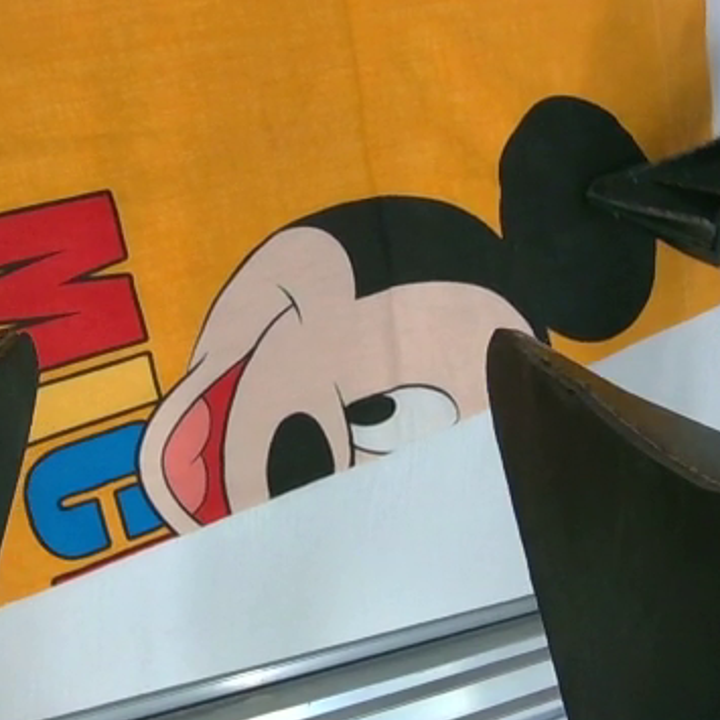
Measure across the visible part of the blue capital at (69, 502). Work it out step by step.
Actual span ≈ 5.1 cm
Edges: (29, 516), (135, 481)
Span in pixels = sqrt((135 - 29)^2 + (516 - 481)^2) = 112 px
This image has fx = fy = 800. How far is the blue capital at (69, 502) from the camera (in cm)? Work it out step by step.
Distance = focal length * actual span / span in pixels = 800 * 5.1 / 112 = 36.4 cm
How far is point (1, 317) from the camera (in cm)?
35.4
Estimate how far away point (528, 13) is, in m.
0.47
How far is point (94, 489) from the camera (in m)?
0.38
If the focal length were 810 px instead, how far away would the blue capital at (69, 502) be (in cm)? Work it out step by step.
Distance = focal length * actual span / span in pixels = 810 * 5.1 / 112 = 36.9 cm
